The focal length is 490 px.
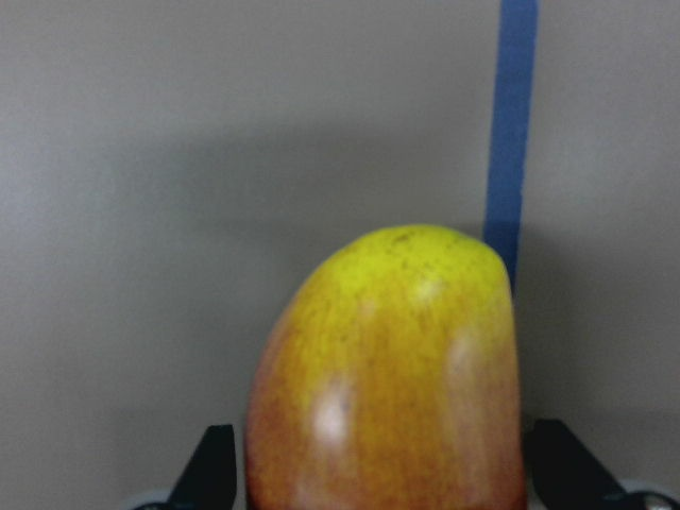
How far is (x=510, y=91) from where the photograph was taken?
0.137 meters

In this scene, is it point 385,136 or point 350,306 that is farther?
point 385,136

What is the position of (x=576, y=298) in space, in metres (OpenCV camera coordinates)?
(0.068, 0.012, 0.143)

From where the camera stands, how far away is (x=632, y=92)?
0.441 ft

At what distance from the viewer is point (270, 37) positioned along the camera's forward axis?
0.451ft

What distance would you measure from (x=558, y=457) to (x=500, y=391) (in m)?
0.032

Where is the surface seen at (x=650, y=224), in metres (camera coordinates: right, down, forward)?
(0.087, -0.009, 0.139)

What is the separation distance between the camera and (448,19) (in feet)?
0.441

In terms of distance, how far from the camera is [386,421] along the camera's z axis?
0.106 m

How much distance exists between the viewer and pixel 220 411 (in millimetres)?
153

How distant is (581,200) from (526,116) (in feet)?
0.093

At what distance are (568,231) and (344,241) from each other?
6.4 centimetres

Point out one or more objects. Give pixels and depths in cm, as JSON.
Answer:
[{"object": "mango", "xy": [388, 372], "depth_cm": 10.7}]

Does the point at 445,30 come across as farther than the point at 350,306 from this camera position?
Yes

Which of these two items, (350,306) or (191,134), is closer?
(350,306)

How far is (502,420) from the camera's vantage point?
114 mm

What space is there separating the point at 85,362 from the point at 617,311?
0.528 feet

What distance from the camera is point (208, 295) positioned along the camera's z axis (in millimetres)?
148
